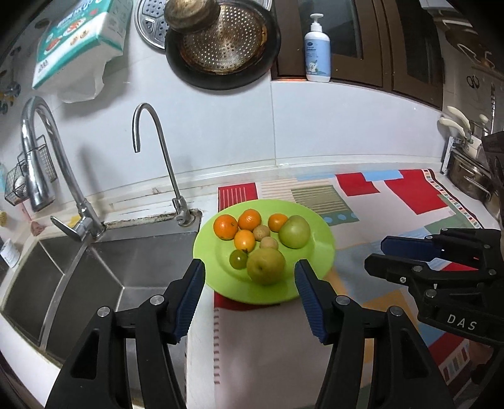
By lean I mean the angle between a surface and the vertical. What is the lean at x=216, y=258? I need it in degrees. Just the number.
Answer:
70
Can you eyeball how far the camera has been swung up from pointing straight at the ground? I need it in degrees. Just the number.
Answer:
55
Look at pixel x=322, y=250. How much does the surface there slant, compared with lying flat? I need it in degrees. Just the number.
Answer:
17
